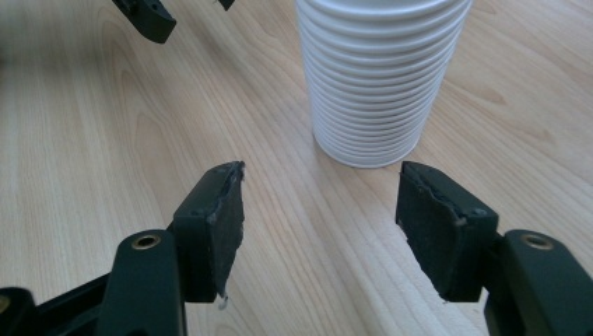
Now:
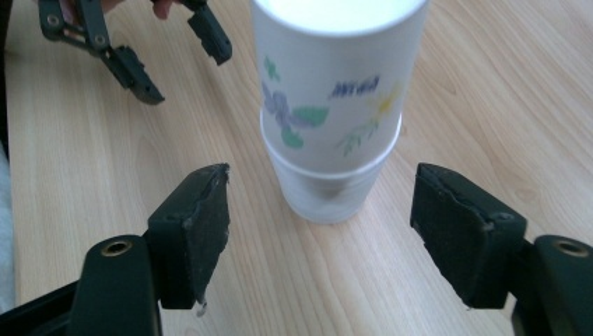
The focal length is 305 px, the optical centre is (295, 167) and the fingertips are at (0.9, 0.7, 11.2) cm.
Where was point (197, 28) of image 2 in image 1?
out of view
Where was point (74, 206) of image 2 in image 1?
[63, 199]
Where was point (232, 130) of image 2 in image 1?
[245, 89]
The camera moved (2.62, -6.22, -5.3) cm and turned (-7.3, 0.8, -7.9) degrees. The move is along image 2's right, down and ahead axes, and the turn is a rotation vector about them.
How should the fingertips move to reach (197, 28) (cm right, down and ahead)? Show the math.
Match in image 1: out of view, so can't triangulate
Estimated depth ≈ 23.4 cm
Right of the camera = (x − centre x) × depth / focal length = (197 − 295) × 23.4 / 305 = -7.5 cm
Down from the camera = (y − centre y) × depth / focal length = (28 − 167) × 23.4 / 305 = -10.7 cm
Offset = (right, down, depth) − fingertips = (-7.5, -10.7, 23.4) − (0.9, 0.7, 11.2) = (-8.4, -11.4, 12.2) cm
Would the fingertips close on that exact spot? no
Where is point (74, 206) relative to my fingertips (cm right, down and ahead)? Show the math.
Match in image 1: (63, 199)
Lens distortion: small
With the camera's turn undone = (63, 199) rotated by (7.3, -0.8, 7.9) degrees = (56, 127)
Shift in y = 127 − 206 = -79 px
Pixels from centre = 127 − 167 = -40 px
Depth = (focal length × move down − pixels from centre × move ahead) / shift = (305 × (-6.22) − (-40) × (-5.3)) / (-79) = (-1897.1 − 212) / (-79) = -2109.1 / (-79) = 26.7 cm
Right of the camera ≈ -19.6 cm
Down from the camera ≈ 3.4 cm
Offset = (right, down, depth) − fingertips = (-19.6, 3.4, 26.7) − (0.9, 0.7, 11.2) = (-20.5, 2.7, 15.5) cm
Would the fingertips close on that exact spot? no
